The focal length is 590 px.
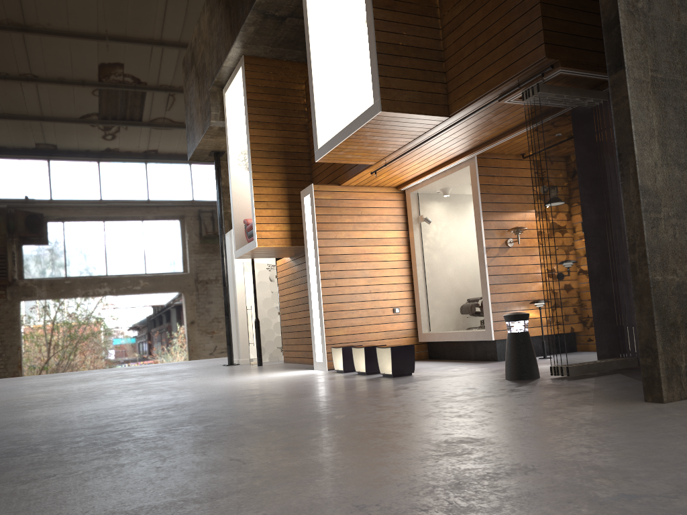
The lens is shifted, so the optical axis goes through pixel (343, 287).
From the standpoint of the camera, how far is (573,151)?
6.15 m

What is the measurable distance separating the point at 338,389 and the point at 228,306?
7924mm

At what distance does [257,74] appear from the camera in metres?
10.9

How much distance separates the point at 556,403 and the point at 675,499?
2361 millimetres

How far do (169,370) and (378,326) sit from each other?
20.2 feet

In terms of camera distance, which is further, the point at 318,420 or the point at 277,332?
the point at 277,332

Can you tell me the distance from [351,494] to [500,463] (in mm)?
758

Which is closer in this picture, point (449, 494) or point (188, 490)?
point (449, 494)

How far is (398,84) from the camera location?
6.82 m

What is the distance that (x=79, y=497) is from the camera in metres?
2.75

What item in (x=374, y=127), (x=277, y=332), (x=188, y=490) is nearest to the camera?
(x=188, y=490)

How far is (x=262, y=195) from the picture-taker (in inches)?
421

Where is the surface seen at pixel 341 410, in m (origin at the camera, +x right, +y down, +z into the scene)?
(-0.02, 1.02, 4.94)

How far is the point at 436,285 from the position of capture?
10.4 m

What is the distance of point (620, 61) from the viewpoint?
4181 mm

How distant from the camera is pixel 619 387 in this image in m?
4.97

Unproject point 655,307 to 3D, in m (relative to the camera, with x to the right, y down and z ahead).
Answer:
(2.12, 0.14, 4.04)

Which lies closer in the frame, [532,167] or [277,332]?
[532,167]

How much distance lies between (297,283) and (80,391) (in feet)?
14.9

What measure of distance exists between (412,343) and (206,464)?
733cm

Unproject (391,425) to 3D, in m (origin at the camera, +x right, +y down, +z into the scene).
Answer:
(0.32, 0.93, 4.00)

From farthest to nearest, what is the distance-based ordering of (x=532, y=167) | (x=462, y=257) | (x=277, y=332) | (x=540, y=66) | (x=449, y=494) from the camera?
(x=277, y=332), (x=462, y=257), (x=532, y=167), (x=540, y=66), (x=449, y=494)

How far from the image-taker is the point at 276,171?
35.6 feet
